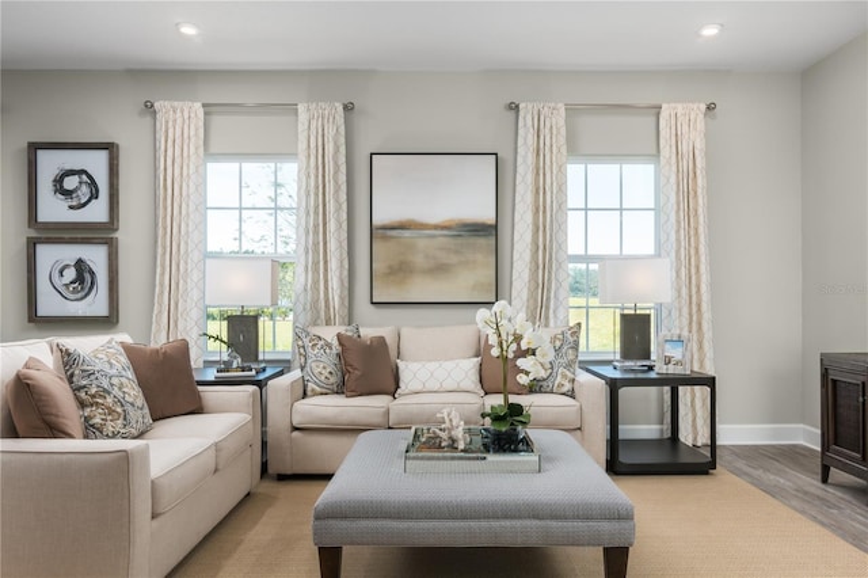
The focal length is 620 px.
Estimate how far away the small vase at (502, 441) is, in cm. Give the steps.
Endpoints: (483, 439), (527, 438)
Actual span: about 18.4 cm
Apparent span = sqrt((527 - 483)^2 + (439 - 438)^2) = 44 px
Distance from the camera = focal length * actual span / apparent span = 620 * 18.4 / 44 = 259.3 cm
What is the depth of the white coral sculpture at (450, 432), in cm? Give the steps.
Endpoints: (451, 407), (451, 447)
Actual span: about 16.3 cm
Apparent span = 447 - 407 = 40 px
Distance from the camera = focal length * actual span / apparent span = 620 * 16.3 / 40 = 252.7 cm
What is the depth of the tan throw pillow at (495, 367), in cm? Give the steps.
Endpoints: (486, 337), (486, 394)
Actual span: about 36.8 cm
Apparent span = 394 - 337 = 57 px
Distance from the camera = focal length * actual span / apparent span = 620 * 36.8 / 57 = 400.3 cm
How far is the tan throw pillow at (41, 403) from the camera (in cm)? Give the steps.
Endpoints: (35, 357), (35, 438)
Actual span: about 29.2 cm
Apparent span = 438 - 357 = 81 px
Distance from the camera = focal length * actual span / apparent span = 620 * 29.2 / 81 = 223.5 cm
